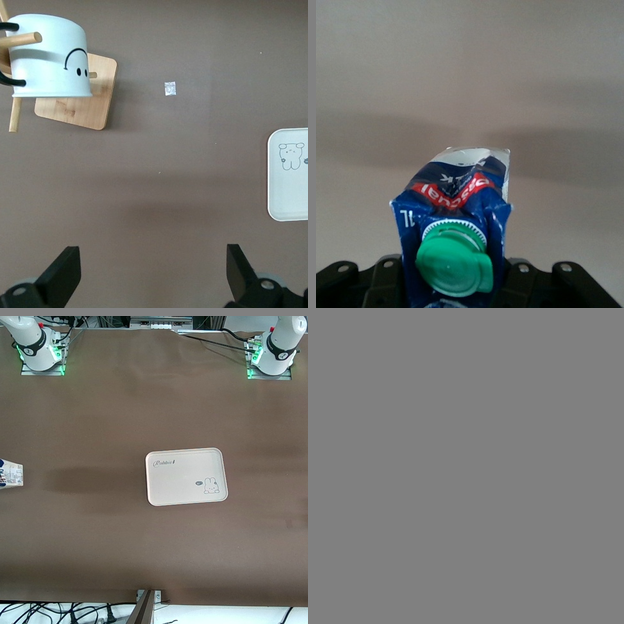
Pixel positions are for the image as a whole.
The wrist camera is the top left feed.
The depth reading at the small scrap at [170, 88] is fifty-six centimetres.
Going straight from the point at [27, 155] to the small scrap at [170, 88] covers thirty-six centimetres.
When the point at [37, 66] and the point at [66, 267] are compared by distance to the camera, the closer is the point at [66, 267].
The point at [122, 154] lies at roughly fifty-eight centimetres from the camera.
